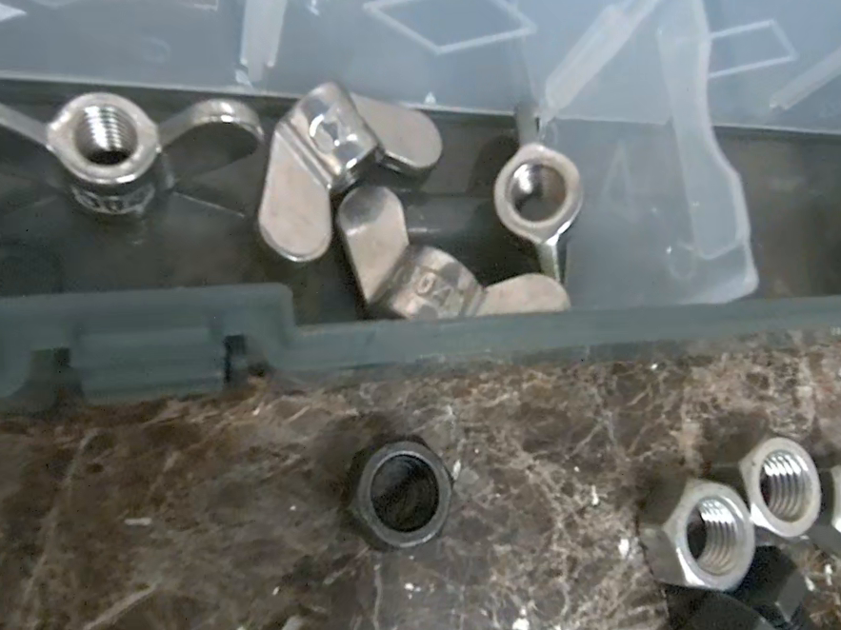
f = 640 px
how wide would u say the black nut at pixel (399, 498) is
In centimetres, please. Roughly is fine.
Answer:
Approximately 2 cm.
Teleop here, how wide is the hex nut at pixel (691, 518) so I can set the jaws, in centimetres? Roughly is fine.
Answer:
Approximately 3 cm.
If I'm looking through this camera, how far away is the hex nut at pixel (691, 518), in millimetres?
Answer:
Approximately 162 mm.
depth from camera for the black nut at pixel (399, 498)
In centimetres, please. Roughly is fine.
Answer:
Approximately 14 cm.
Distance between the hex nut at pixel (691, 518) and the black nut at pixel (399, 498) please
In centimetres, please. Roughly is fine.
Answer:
Approximately 8 cm.
